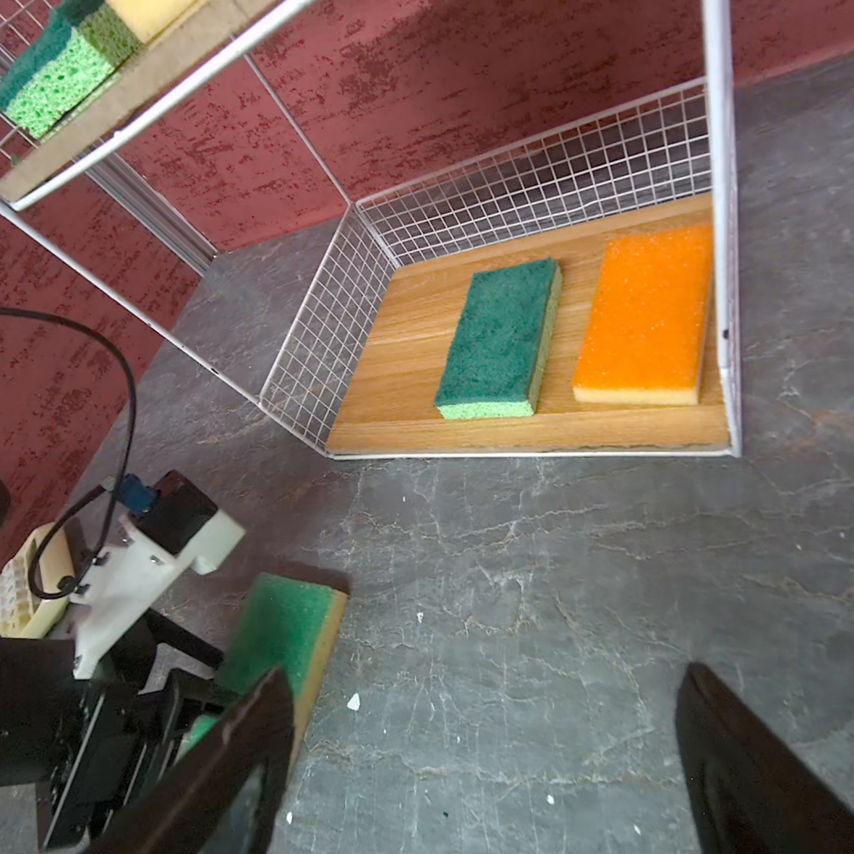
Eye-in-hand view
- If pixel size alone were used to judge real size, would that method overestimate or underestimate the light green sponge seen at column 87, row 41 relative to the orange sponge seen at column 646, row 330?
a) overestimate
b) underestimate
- a)
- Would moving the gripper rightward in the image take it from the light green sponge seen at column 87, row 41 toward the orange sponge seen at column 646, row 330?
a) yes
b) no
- a)
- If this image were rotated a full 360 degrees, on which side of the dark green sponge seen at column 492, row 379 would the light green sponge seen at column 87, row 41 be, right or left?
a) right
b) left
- b)
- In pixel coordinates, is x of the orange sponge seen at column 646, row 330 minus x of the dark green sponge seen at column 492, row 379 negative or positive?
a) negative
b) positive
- b)
